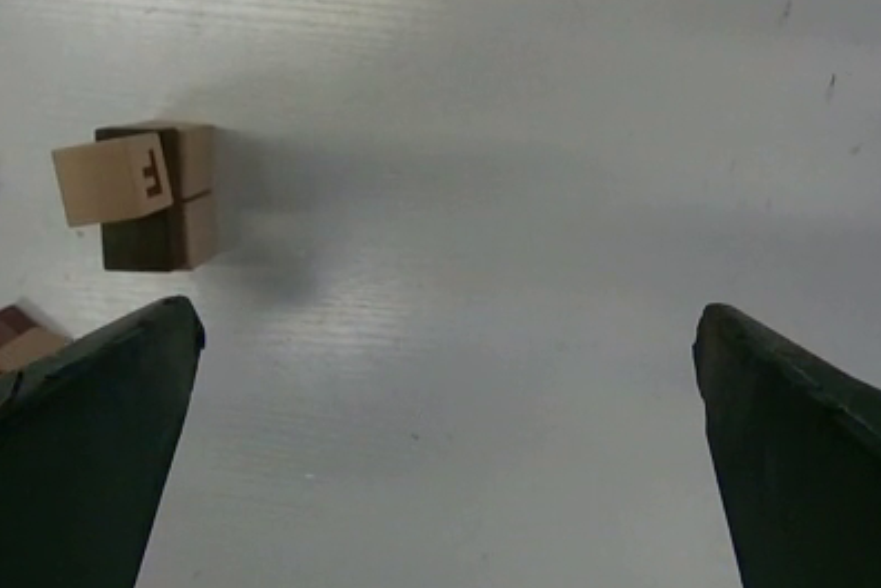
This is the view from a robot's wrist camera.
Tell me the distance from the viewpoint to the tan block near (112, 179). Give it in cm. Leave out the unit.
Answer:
32.3
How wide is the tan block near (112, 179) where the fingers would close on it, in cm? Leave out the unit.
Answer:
3.9
